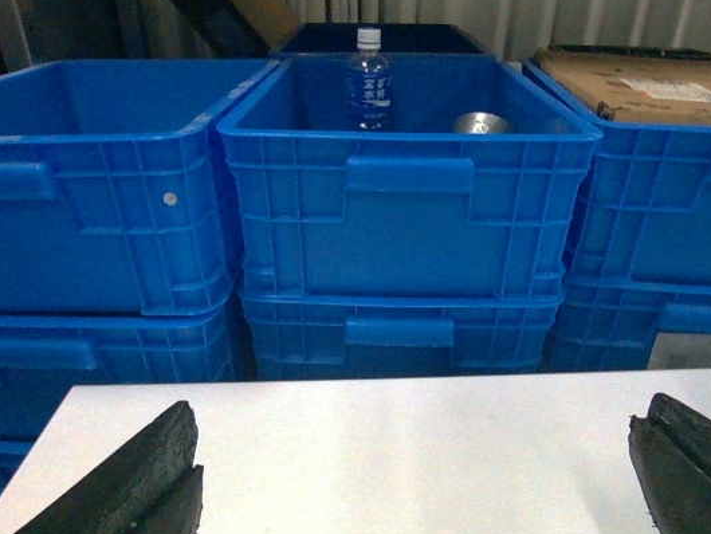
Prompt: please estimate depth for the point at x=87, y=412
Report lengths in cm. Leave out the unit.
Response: 45.5

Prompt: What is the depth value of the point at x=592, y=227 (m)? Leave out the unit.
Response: 0.516

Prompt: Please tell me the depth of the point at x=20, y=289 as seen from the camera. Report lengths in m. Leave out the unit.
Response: 0.474

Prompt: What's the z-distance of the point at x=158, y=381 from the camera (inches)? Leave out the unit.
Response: 20.0

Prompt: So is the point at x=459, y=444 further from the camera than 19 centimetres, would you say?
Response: yes

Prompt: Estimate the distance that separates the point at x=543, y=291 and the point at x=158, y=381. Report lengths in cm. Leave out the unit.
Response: 36.9

